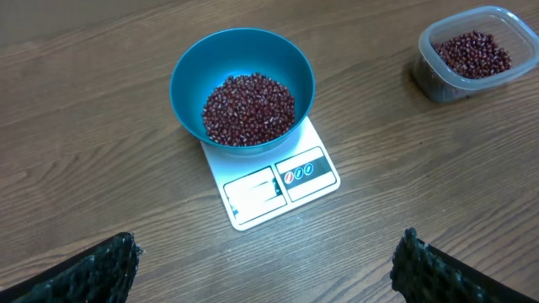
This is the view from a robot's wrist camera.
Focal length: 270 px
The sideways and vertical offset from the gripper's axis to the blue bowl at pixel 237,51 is 4.6 centimeters left and 3.2 centimeters up.
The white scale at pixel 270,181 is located 26.1 centimeters from the end effector's fingertips.
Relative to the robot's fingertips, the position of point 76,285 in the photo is lower.
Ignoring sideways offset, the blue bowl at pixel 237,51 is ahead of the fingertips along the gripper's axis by 32.0 centimeters.
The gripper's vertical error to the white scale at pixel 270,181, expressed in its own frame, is 11.8 centimeters down.
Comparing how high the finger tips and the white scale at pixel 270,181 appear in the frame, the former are lower.
